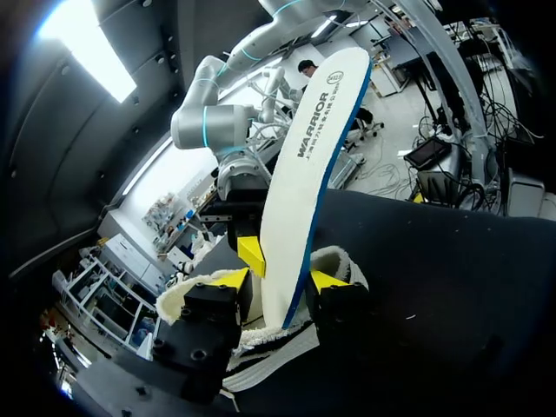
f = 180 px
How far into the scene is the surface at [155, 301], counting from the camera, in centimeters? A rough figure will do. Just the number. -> 259
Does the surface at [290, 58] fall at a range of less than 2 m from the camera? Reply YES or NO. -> NO
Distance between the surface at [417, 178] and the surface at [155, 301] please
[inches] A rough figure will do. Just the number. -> 164
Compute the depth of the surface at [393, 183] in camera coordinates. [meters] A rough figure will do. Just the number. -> 1.30
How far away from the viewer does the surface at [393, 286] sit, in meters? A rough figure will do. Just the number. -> 0.13
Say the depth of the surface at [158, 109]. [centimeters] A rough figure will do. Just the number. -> 343
